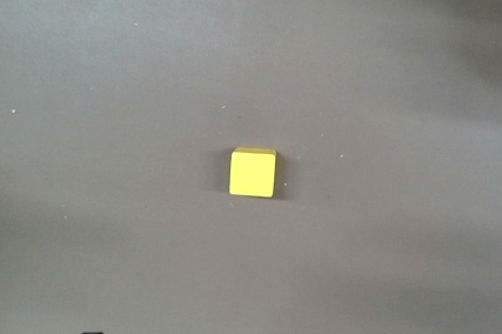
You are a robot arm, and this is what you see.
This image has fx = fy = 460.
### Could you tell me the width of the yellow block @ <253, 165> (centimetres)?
5.0cm

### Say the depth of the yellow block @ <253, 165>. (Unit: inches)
20.2in

